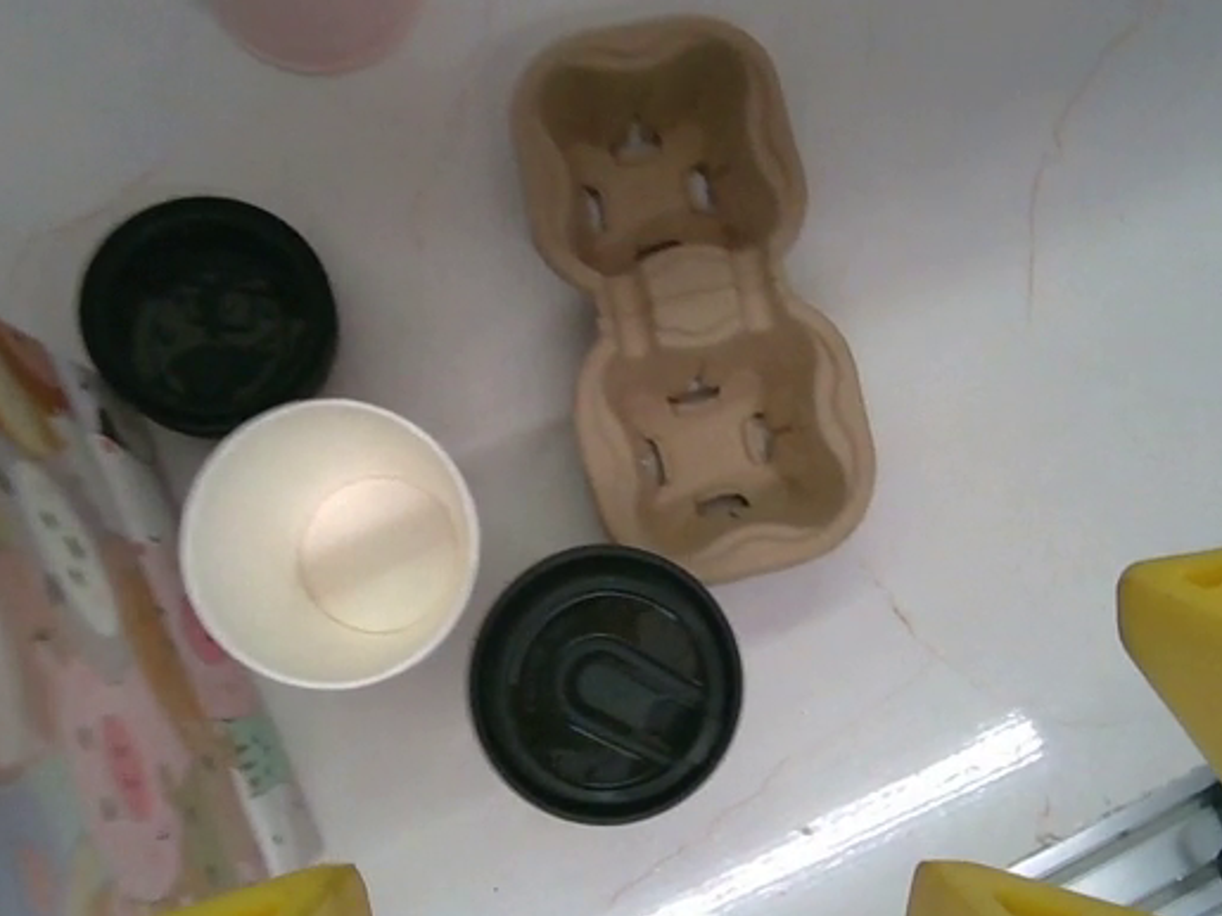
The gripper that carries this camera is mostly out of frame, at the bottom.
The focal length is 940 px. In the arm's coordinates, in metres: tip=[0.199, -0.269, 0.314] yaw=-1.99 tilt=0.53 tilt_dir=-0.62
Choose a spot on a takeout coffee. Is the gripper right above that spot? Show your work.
Takeout coffee: at (603, 679)
Spot straight below the gripper: (566, 721)
Gap right in the image ~ 0.011 m
Gap up in the image ~ 0.012 m
Image right, in the arm's axes = (cos(yaw), sin(yaw)) = (cos(-1.99), sin(-1.99)) = (-0.407, -0.913)
Image up, in the arm's axes = (-sin(yaw), cos(yaw)) = (0.913, -0.407)
Move = gap right * image right + gap up * image up = 0.011 * (-0.407, -0.913) + 0.012 * (0.913, -0.407) = (0.006, -0.015) m
Target = tip + move = (0.199, -0.269) + (0.006, -0.015) = (0.205, -0.284) m
Length of the move = sqrt(0.006**2 + (-0.015)**2) = 0.016 m
Lined up (within 0.02 m)? 0.016 < 0.02, so yes
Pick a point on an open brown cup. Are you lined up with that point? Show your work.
Open brown cup: at (331, 542)
Spot straight below the gripper: (566, 721)
Gap right in the image ~ -0.088 m
Gap up in the image ~ 0.063 m
Image right, in the arm's axes = (cos(yaw), sin(yaw)) = (cos(-1.99), sin(-1.99)) = (-0.407, -0.913)
Image up, in the arm's axes = (-sin(yaw), cos(yaw)) = (0.913, -0.407)
Move = gap right * image right + gap up * image up = -0.088 * (-0.407, -0.913) + 0.063 * (0.913, -0.407) = (0.093, 0.055) m
Target = tip + move = (0.199, -0.269) + (0.093, 0.055) = (0.292, -0.214) m
Length of the move = sqrt(0.093**2 + 0.055**2) = 0.108 m
Lined up (within 0.02 m)? 0.108 >= 0.02, so no
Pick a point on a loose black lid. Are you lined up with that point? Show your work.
Loose black lid: at (209, 316)
Spot straight below the gripper: (566, 721)
Gap right in the image ~ -0.133 m
Gap up in the image ~ 0.150 m
Image right, in the arm's axes = (cos(yaw), sin(yaw)) = (cos(-1.99), sin(-1.99)) = (-0.407, -0.913)
Image up, in the arm's axes = (-sin(yaw), cos(yaw)) = (0.913, -0.407)
Move = gap right * image right + gap up * image up = -0.133 * (-0.407, -0.913) + 0.150 * (0.913, -0.407) = (0.191, 0.060) m
Target = tip + move = (0.199, -0.269) + (0.191, 0.060) = (0.390, -0.209) m
Length of the move = sqrt(0.191**2 + 0.060**2) = 0.200 m
Lined up (within 0.02 m)? 0.200 >= 0.02, so no
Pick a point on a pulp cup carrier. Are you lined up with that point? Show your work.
Pulp cup carrier: at (694, 307)
Spot straight below the gripper: (566, 721)
Gap right in the image ~ 0.050 m
Gap up in the image ~ 0.146 m
Image right, in the arm's axes = (cos(yaw), sin(yaw)) = (cos(-1.99), sin(-1.99)) = (-0.407, -0.913)
Image up, in the arm's axes = (-sin(yaw), cos(yaw)) = (0.913, -0.407)
Move = gap right * image right + gap up * image up = 0.050 * (-0.407, -0.913) + 0.146 * (0.913, -0.407) = (0.113, -0.105) m
Target = tip + move = (0.199, -0.269) + (0.113, -0.105) = (0.312, -0.374) m
Length of the move = sqrt(0.113**2 + (-0.105)**2) = 0.154 m
Lined up (within 0.02 m)? 0.154 >= 0.02, so no
